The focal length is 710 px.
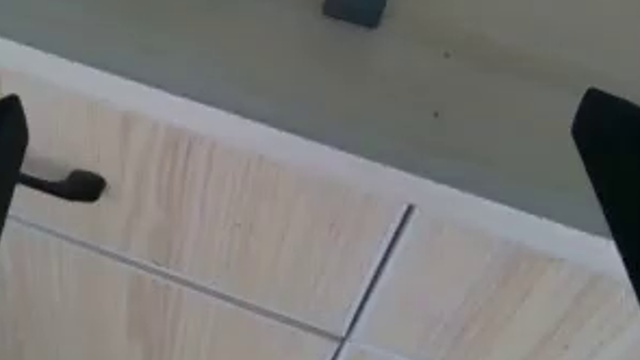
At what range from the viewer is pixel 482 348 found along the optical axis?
44.8cm

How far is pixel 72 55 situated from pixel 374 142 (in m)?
0.16

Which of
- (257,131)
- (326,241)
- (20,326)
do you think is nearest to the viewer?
(257,131)

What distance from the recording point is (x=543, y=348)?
1.428ft

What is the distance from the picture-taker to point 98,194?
1.322 ft

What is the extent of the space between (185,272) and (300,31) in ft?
0.55

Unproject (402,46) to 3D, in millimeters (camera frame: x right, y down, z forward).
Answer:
(47, -78, 416)

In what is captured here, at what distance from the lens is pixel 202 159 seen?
0.37 m

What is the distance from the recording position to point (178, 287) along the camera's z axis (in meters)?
0.47

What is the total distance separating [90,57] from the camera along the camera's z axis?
0.35 meters

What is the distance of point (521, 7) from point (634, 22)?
0.262ft

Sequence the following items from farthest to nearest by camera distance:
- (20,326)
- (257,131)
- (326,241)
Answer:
(20,326) > (326,241) > (257,131)

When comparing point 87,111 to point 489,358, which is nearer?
point 87,111

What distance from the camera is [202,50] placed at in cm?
37.3

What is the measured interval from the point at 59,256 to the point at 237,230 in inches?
5.76

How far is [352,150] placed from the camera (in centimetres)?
34.7

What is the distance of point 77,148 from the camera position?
38.8cm

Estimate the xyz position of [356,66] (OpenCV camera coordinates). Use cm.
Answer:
(2.0, -6.3, 39.6)

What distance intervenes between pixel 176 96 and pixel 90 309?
24.4cm

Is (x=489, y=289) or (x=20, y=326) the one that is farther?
(x=20, y=326)

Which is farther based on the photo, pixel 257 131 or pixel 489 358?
pixel 489 358

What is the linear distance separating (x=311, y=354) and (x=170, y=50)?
0.24m

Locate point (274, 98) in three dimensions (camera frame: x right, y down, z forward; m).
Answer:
(-0.023, -0.041, 0.360)
